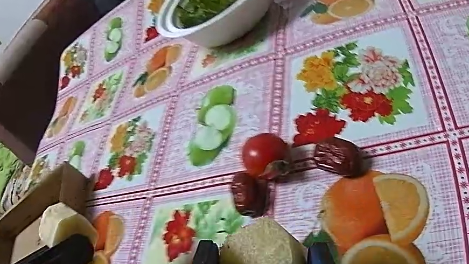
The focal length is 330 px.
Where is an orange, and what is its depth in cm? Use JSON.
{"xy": [403, 196], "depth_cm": 17.4}
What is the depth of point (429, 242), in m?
0.154
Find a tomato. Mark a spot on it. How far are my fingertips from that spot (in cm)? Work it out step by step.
Where the fingertips would meet: at (263, 256), depth: about 12.9 cm
Tomato: at (265, 155), depth: about 20.8 cm
Forward = object depth - fingertip depth = 20.8 - 12.9 = 7.9 cm
Right of the fingertips: about 0.2 cm
Down from the fingertips: about -4.3 cm
Distance = sqrt(forward^2 + right^2 + down^2) = sqrt(7.9^2 + 0.2^2 + (-4.3)^2) = 9.0 cm
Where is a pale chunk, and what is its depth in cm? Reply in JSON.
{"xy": [262, 262], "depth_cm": 11.2}
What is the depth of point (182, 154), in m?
0.292
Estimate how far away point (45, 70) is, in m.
1.301
